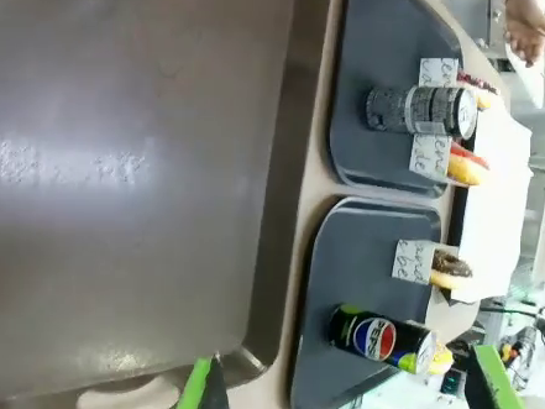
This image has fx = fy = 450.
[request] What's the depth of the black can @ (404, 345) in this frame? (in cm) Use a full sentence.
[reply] Looking through the camera, the black can @ (404, 345) is about 45 cm away.
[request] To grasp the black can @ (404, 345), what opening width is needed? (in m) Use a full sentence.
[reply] For the black can @ (404, 345), the width is 0.05 m.
